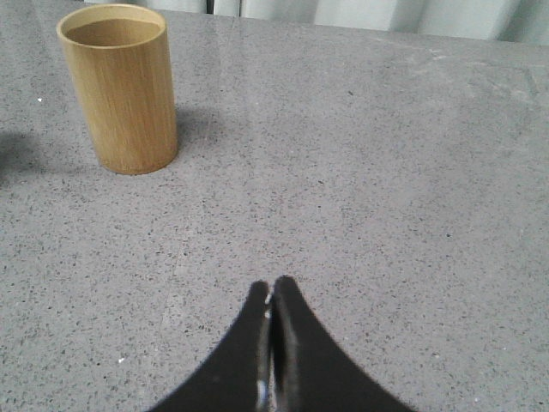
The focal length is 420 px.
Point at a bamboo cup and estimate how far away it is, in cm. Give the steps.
Location: (94, 38)
Opposite edges: (79, 102), (171, 72)
Size in the image = √((171 − 79)² + (102 − 72)²) = 97 px
Real size ≈ 7.9 cm
Depth = focal length × real size / size in the image = 420 × 7.9 / 97 = 34.2 cm
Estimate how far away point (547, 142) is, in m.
0.49
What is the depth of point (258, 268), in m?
0.34
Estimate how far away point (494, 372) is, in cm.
29.6
